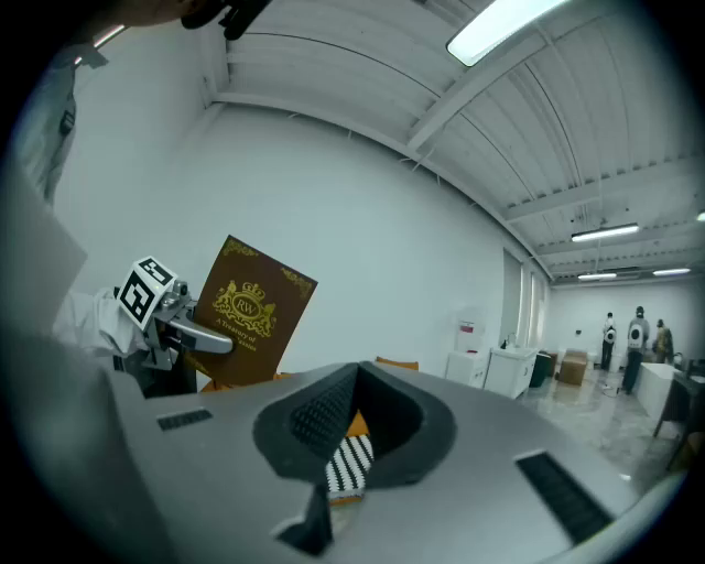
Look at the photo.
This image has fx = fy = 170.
Which is further off, the surface at (314, 145) or the book at (248, 313)? Answer: the surface at (314, 145)
camera to the surface at (384, 179) longer than camera to the surface at (335, 347)? Answer: yes
Camera-wise, the surface at (459, 335) or the surface at (297, 161), which is closer? Answer: the surface at (297, 161)
From the camera, how far is the surface at (346, 304)? A rough figure will do. Answer: 1.2m
what is distance of the surface at (366, 325) to the camera
A rough figure will do. Answer: 1.2m
How far is the book at (248, 313) to the surface at (384, 179)? A rough figure will do. Answer: 1.6m
